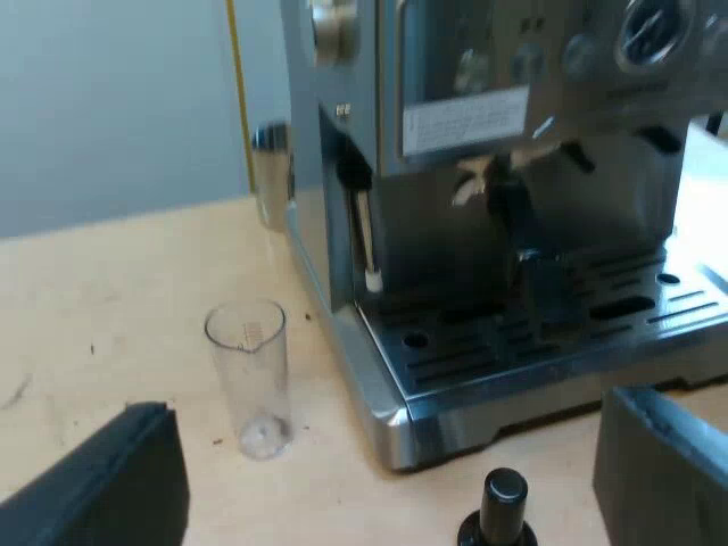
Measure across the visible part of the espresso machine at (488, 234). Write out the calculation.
True size ≈ 34.4 cm
Opposite edges: (289, 234), (671, 234)
Size in pixels = 671 - 289 = 382 px
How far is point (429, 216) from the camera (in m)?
0.51
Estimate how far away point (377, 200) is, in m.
0.49
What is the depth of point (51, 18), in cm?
91.0
